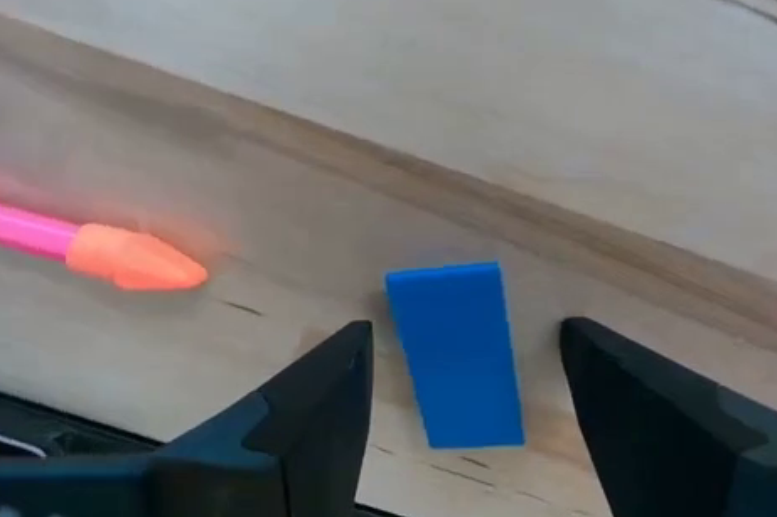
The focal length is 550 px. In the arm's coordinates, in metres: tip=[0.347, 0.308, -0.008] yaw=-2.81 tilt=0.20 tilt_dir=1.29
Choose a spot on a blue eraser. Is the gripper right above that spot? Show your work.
Blue eraser: at (454, 354)
Going straight down, the gripper lands at: (480, 342)
Error right in the picture ≈ -0.005 m
Error up in the picture ≈ 0.005 m (as if seen from straight overhead; perspective puts the point's pixel below the landing spot)
Picture right, in the arm's axes = (cos(yaw), sin(yaw)) = (cos(-2.81), sin(-2.81)) = (-0.946, -0.326)
Picture up, in the arm's axes = (-sin(yaw), cos(yaw)) = (0.326, -0.946)
Move = error right × picture right + error up × picture up = -0.005 × (-0.946, -0.326) + 0.005 × (0.326, -0.946) = (0.006, -0.003) m
New position = tip + move = (0.347, 0.308) + (0.006, -0.003) = (0.353, 0.305) m
Distance to move = √(0.006² + (-0.003)²) = 0.007 m
Lined up (within 0.02 m)? 0.007 < 0.02, so yes
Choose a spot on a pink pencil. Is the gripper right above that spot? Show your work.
Pink pencil: at (37, 243)
Going straight down, the gripper lands at: (480, 342)
Error right in the picture ≈ -0.076 m
Error up in the picture ≈ 0.026 m
Picture right, in the arm's axes = (cos(yaw), sin(yaw)) = (cos(-2.81), sin(-2.81)) = (-0.946, -0.326)
Picture up, in the arm's axes = (-sin(yaw), cos(yaw)) = (0.326, -0.946)
Move = error right × picture right + error up × picture up = -0.076 × (-0.946, -0.326) + 0.026 × (0.326, -0.946) = (0.080, 0.000) m
New position = tip + move = (0.347, 0.308) + (0.080, 0.000) = (0.427, 0.308) m
Distance to move = √(0.080² + 0.000²) = 0.080 m
Lined up (within 0.02 m)? 0.080 ≥ 0.02, so no
